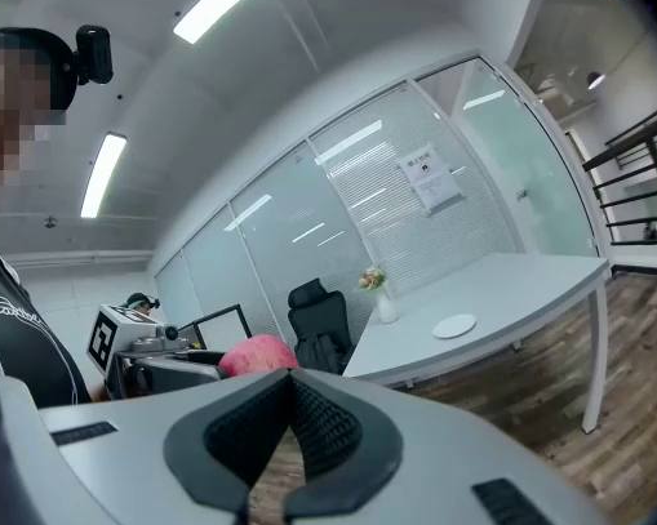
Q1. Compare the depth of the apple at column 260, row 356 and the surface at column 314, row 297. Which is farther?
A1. surface at column 314, row 297

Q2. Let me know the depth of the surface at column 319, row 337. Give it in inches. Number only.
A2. 54

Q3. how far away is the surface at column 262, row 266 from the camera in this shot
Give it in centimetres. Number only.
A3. 192

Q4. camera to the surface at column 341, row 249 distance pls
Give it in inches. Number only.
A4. 66

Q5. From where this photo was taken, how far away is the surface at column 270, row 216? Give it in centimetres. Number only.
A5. 188

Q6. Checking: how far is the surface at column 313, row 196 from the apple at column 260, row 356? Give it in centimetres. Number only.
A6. 174

